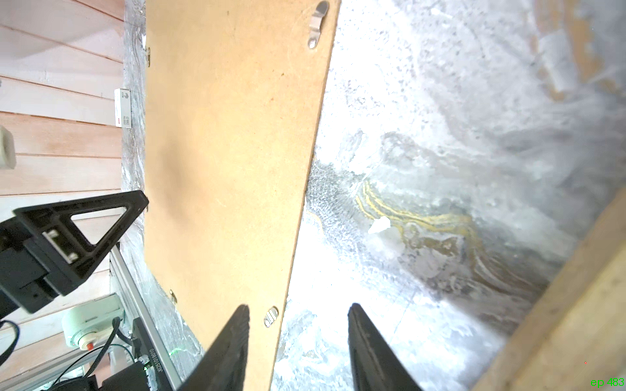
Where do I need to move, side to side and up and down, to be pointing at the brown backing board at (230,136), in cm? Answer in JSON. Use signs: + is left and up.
{"left_cm": 5.7, "up_cm": 4.2}
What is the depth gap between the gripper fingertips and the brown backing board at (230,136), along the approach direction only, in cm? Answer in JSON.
{"estimate_cm": 13.2}
